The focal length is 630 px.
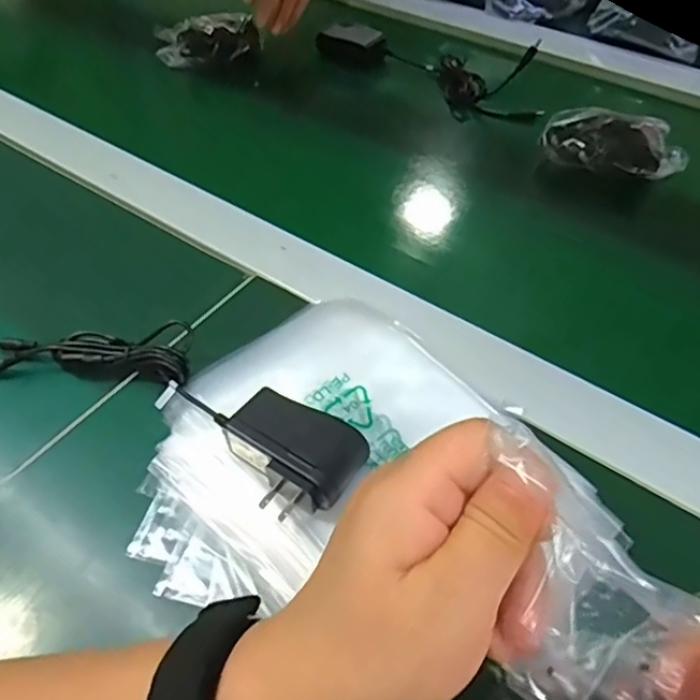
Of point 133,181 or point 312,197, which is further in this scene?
point 312,197

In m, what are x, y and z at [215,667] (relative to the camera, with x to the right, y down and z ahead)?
(-0.042, 0.098, 0.196)

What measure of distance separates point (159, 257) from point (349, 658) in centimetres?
39.4

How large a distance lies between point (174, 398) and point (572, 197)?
1.386 feet

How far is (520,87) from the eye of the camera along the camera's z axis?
785mm

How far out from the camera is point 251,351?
42.1 cm

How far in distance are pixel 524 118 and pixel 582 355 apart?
249mm

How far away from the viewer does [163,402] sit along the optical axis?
39.5 cm

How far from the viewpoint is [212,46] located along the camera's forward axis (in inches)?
27.87

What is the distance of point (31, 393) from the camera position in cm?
42.7

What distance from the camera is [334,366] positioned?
1.315ft

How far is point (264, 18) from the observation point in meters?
0.693

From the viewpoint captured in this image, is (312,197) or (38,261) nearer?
(38,261)

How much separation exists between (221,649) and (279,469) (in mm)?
137

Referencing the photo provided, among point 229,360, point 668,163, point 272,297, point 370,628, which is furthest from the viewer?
point 668,163

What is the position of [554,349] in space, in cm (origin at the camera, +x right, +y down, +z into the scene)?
(20.2, -0.1, 62.7)

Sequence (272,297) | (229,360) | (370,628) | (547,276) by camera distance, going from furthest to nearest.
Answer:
(547,276) > (272,297) > (229,360) > (370,628)

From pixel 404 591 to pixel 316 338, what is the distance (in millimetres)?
257

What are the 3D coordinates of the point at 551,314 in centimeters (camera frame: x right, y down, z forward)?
(19.9, -3.6, 62.6)

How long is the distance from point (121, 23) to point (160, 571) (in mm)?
1197

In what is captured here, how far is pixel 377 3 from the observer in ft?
2.687

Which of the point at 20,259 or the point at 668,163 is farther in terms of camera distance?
the point at 668,163

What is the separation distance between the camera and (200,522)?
0.355m
